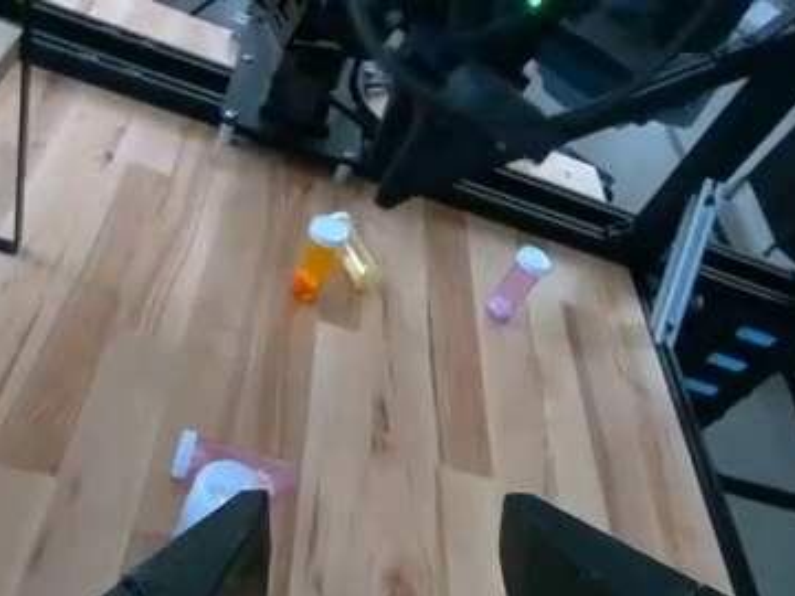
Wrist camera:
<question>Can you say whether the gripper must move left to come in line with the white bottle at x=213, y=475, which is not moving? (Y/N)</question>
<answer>Y</answer>
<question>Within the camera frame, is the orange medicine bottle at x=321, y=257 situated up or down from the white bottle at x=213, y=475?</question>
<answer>up</answer>
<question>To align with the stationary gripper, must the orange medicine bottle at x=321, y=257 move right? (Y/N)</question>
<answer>Y</answer>
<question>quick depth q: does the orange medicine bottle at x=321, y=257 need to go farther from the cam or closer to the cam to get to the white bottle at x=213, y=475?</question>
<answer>closer</answer>
